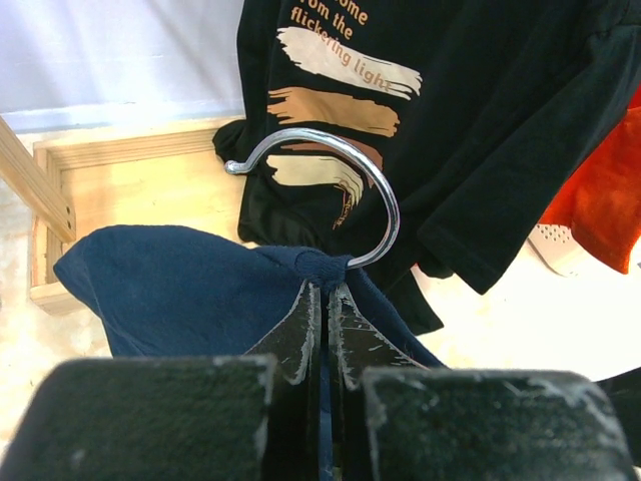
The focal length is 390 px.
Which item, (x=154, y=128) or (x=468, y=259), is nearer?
(x=468, y=259)

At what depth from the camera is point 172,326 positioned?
0.172 metres

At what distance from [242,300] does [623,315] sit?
670 mm

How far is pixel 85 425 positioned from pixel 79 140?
63.0cm

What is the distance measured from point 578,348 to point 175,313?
0.594 m

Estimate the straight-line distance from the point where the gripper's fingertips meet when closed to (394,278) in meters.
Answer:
0.288

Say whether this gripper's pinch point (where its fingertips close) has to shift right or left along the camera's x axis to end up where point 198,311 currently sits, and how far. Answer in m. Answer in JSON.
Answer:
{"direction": "left", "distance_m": 0.056}

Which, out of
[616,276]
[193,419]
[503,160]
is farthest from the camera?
[616,276]

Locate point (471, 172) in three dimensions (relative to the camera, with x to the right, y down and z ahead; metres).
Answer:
(0.106, -0.050, 0.285)

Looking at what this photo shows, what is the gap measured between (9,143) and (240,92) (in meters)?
0.401

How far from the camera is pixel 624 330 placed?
1.933ft

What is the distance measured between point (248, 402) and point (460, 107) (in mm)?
299

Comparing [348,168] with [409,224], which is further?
[348,168]

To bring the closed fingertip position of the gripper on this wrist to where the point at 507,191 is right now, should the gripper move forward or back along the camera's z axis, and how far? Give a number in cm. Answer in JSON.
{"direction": "forward", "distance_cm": 9.8}

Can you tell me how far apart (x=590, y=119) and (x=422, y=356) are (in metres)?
0.162

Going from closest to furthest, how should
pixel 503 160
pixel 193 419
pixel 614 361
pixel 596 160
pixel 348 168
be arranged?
pixel 193 419
pixel 503 160
pixel 596 160
pixel 348 168
pixel 614 361

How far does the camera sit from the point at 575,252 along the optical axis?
0.570 meters

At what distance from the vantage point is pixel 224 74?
0.665m

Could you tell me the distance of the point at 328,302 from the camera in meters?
0.122

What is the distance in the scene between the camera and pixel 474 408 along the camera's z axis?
31 mm

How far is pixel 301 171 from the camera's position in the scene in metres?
0.515

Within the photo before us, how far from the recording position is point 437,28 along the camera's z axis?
0.289 metres

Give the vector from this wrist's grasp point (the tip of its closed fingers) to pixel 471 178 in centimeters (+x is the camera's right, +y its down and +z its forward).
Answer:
(9.8, -6.1, 11.5)

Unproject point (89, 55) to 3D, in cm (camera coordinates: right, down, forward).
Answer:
(-35.0, -27.5, 57.2)

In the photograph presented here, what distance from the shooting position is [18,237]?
510 mm

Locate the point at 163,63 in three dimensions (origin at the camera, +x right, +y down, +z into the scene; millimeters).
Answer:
(-257, -282, 616)

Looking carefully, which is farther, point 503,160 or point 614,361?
point 614,361
